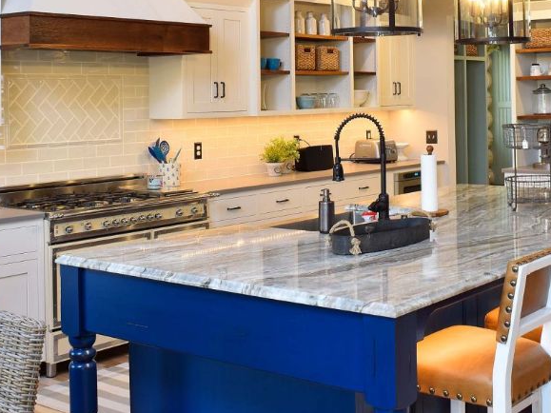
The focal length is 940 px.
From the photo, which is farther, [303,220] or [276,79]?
[276,79]

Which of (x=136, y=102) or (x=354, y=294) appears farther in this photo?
(x=136, y=102)

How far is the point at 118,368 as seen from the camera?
558cm

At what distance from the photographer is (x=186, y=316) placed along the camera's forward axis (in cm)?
327

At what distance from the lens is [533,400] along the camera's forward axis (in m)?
3.94

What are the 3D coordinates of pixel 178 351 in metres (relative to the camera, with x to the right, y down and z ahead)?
(-0.34, 0.51, 3.38)

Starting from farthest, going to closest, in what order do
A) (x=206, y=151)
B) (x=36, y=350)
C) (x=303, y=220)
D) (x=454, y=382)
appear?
1. (x=206, y=151)
2. (x=303, y=220)
3. (x=454, y=382)
4. (x=36, y=350)

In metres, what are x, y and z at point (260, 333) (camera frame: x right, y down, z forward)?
(-0.05, 0.41, 3.04)

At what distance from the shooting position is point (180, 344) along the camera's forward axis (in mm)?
3299

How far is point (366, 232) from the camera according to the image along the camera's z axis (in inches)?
143

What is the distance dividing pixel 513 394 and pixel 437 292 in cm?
49

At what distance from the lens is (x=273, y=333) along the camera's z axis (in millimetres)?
3008

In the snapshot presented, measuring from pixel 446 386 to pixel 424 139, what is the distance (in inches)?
231

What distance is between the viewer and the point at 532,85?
26.1ft

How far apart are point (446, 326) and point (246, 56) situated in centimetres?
356

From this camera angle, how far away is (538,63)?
7.81 metres

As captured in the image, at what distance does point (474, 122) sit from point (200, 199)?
14.8 feet

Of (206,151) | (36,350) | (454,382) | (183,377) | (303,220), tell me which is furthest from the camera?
(206,151)

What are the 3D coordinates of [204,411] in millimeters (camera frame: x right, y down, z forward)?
(-274, 797, 3705)

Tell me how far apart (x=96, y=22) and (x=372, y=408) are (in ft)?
10.1

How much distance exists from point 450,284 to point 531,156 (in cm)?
563

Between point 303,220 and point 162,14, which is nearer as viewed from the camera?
point 303,220

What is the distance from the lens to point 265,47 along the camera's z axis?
24.4ft
